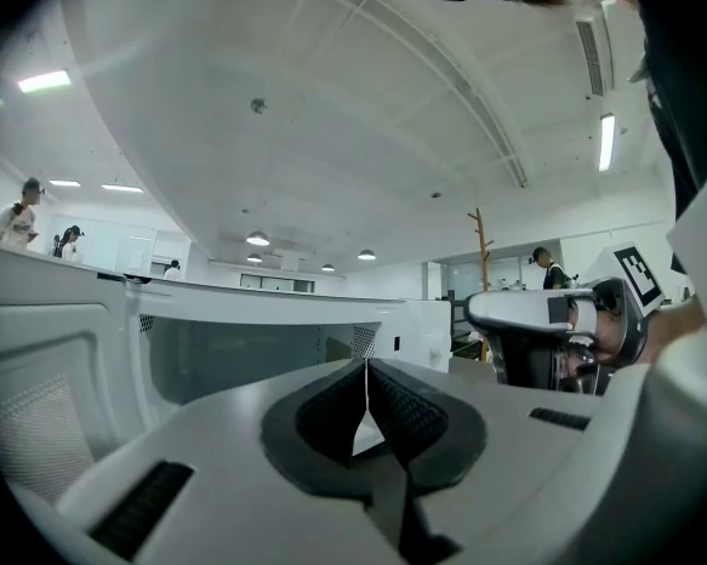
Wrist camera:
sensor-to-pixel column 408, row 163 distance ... 2.99 m.
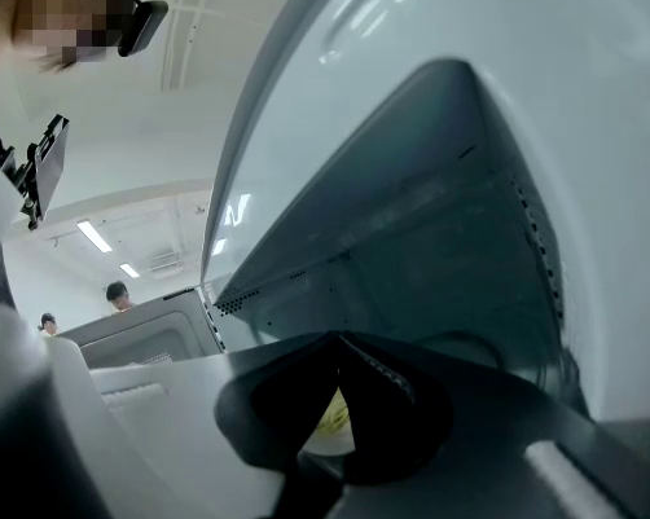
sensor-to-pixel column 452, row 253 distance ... 0.23 m.
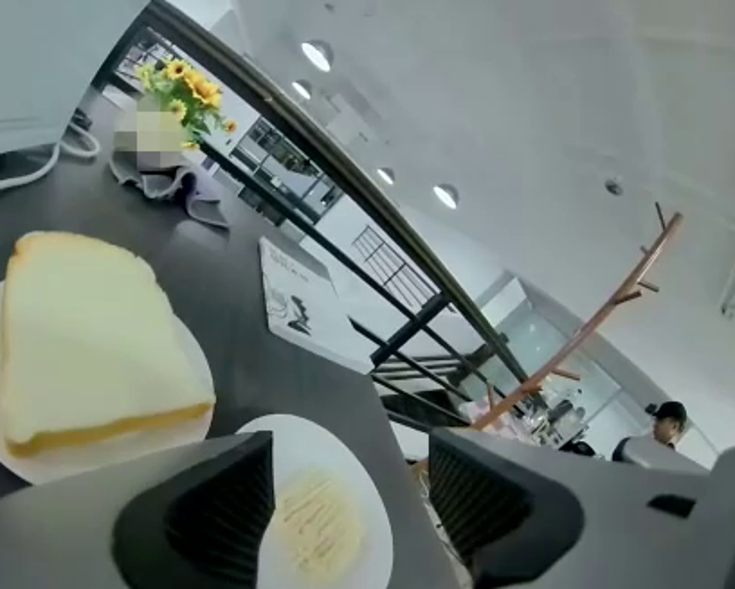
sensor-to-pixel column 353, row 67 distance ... 4.41 m.
